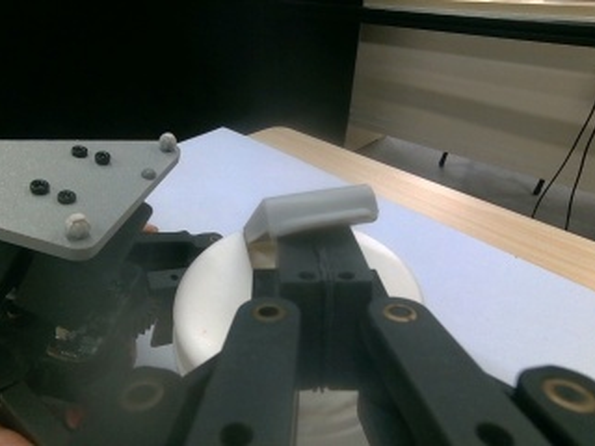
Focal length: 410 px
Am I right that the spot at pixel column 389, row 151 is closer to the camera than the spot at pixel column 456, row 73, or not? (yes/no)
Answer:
no
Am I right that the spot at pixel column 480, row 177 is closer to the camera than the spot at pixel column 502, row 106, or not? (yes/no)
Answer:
no
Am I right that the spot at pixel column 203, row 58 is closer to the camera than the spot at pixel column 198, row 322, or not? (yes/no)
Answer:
no
